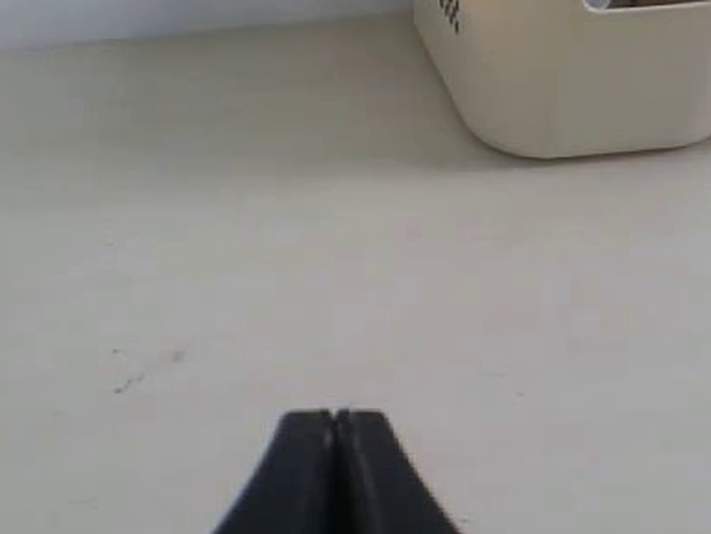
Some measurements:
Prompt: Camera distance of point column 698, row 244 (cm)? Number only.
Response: 45.5

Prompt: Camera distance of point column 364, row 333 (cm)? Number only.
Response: 40.7

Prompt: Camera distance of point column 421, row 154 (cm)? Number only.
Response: 52.6

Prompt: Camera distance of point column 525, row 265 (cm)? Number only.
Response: 44.3

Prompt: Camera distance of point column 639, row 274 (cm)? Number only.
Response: 43.7

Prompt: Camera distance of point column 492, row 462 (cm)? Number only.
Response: 34.9

